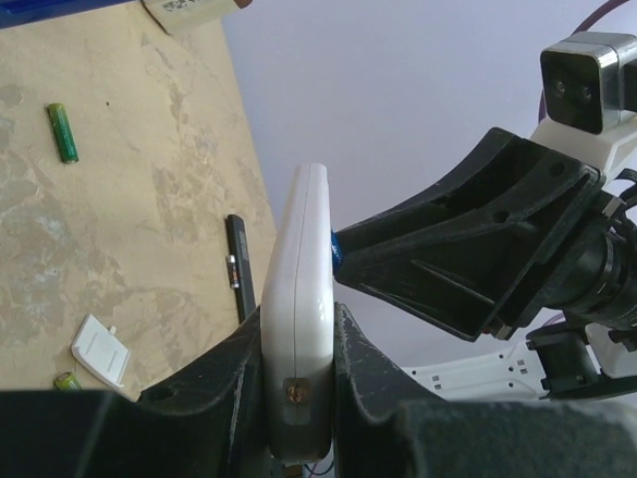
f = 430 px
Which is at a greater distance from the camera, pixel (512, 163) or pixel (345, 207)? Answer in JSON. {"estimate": "pixel (345, 207)"}
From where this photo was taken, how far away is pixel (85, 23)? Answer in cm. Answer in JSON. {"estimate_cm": 38.3}
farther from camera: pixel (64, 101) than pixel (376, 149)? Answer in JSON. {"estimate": false}
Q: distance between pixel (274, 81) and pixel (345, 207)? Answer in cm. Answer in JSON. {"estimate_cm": 28.3}
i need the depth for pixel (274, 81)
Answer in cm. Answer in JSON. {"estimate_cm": 82.8}
